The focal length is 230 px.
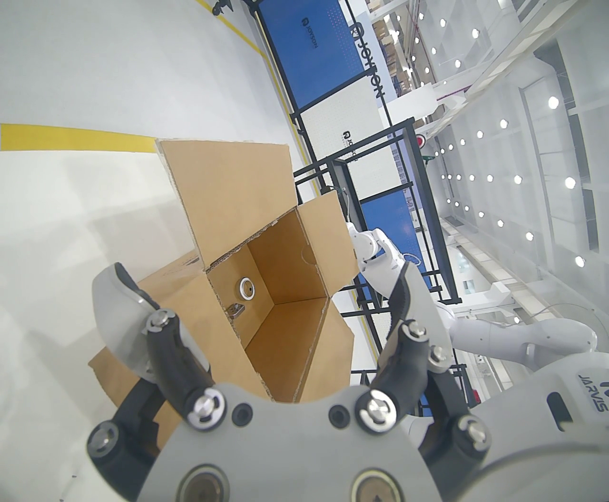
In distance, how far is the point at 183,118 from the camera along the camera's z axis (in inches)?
54.12

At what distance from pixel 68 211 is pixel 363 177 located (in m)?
3.044

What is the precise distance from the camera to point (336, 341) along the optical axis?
47.1 centimetres

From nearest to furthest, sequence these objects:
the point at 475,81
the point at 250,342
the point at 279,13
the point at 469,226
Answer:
the point at 250,342, the point at 279,13, the point at 475,81, the point at 469,226

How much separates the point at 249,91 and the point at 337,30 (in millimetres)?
1433

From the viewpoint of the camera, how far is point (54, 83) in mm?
794

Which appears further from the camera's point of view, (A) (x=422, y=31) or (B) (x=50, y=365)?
(A) (x=422, y=31)

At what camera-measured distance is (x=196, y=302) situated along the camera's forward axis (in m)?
0.211

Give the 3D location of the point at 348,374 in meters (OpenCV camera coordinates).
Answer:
(0.115, 0.243, 0.455)

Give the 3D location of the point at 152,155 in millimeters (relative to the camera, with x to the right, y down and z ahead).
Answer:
(-243, -173, 387)

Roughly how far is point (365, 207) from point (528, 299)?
3.814 m

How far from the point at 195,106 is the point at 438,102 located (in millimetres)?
4549

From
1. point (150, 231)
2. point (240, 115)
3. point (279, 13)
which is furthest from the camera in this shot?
point (279, 13)

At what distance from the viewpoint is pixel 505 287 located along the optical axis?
418.9 centimetres

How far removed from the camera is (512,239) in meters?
4.504

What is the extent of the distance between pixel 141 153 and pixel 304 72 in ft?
10.999

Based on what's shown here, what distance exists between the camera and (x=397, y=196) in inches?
109.61

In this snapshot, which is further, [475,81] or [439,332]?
[475,81]

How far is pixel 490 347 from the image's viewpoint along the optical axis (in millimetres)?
529

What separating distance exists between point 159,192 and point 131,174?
0.160ft

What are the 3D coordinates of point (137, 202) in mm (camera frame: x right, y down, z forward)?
(-239, -81, 347)

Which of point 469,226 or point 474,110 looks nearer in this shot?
point 474,110

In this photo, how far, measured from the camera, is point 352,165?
9.511 ft
